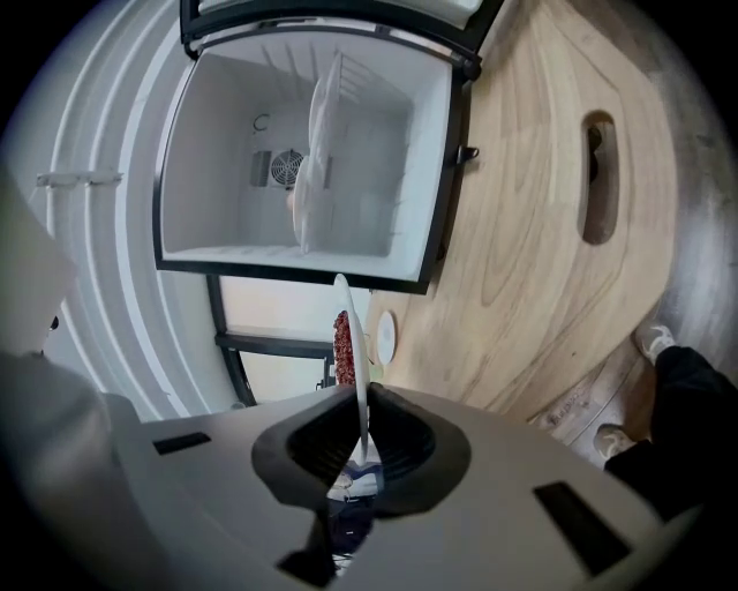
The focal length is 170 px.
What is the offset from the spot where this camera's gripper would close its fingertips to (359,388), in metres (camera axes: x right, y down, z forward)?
(0.001, 0.000, -0.009)

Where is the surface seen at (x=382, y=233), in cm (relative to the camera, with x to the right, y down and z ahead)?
(3.2, -16.2, 41.9)

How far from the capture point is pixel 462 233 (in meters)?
0.226

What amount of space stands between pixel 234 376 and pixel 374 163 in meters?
1.727

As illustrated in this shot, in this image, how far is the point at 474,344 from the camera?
0.192 m

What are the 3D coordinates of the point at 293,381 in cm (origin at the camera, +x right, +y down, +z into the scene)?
(-64.1, 69.8, 132.7)

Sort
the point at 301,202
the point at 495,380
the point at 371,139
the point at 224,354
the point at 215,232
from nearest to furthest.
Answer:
the point at 495,380 → the point at 301,202 → the point at 215,232 → the point at 371,139 → the point at 224,354

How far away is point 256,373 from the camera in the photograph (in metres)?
1.237

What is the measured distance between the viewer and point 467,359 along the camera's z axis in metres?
0.199

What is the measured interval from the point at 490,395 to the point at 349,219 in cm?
42.6

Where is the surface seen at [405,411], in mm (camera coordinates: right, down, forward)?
(17, 53, 72)

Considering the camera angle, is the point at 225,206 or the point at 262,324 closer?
the point at 225,206

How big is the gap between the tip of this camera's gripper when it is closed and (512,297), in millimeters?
166

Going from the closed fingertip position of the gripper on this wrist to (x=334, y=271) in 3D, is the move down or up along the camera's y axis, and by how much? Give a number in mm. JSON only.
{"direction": "up", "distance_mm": 90}

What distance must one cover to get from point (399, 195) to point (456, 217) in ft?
0.472

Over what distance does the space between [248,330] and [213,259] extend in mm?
1184

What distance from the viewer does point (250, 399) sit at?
4.329 feet

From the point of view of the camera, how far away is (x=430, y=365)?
0.913ft

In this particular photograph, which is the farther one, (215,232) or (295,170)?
(295,170)

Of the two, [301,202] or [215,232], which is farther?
[215,232]

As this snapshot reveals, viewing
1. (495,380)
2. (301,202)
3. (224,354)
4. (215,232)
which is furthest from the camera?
(224,354)

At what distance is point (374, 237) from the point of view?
42.2cm

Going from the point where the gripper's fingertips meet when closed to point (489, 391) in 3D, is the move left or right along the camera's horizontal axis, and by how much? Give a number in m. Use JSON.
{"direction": "right", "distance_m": 0.138}

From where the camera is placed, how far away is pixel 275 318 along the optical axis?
1.119 m

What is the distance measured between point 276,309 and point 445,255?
1132mm

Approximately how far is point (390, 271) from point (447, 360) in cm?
15.7

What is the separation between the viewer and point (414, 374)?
1.077 feet
